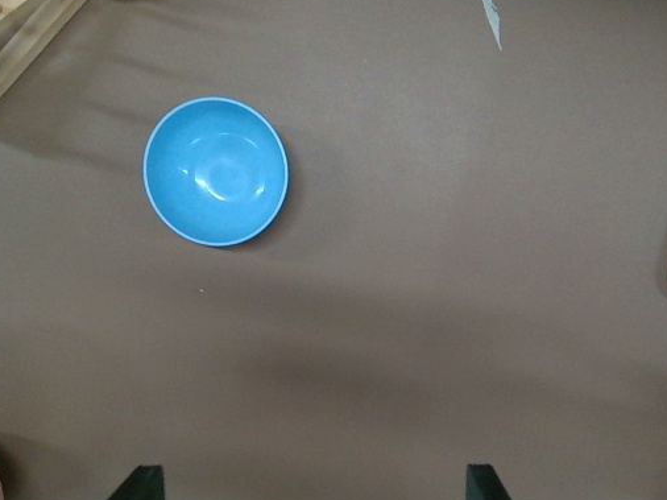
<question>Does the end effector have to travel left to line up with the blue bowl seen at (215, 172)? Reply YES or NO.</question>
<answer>YES</answer>
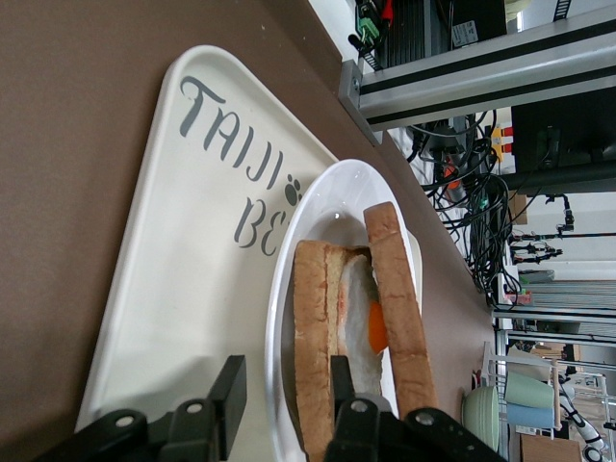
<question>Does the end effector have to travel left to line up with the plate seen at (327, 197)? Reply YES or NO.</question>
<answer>NO</answer>
